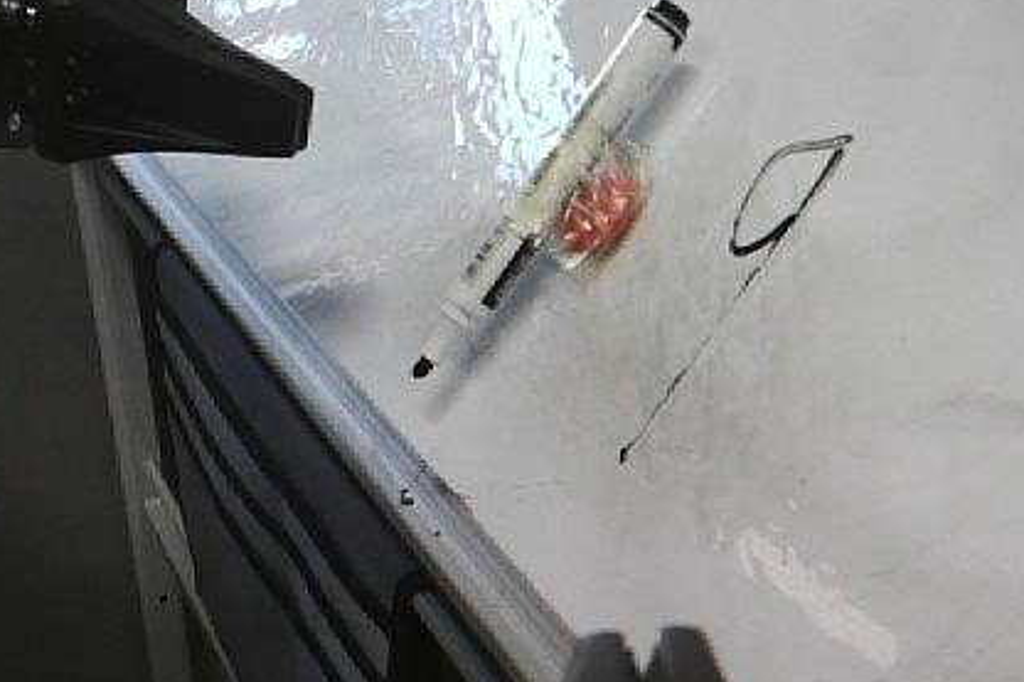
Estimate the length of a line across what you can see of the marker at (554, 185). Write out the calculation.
Real size ≈ 14.3 cm
Endpoints: (423, 379), (675, 9)
Size in pixels = √((675 − 423)² + (379 − 9)²) = 448 px
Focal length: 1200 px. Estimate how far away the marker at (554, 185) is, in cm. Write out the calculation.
Distance from the camera = focal length × real size ÷ size in pixels = 1200 × 14.3 ÷ 448 = 38.3 cm
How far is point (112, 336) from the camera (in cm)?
101.4
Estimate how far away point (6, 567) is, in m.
1.140
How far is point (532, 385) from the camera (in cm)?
36.5
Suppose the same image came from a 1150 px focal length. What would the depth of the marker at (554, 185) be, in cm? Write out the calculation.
Distance from the camera = focal length × real size ÷ size in pixels = 1150 × 14.3 ÷ 448 = 36.7 cm
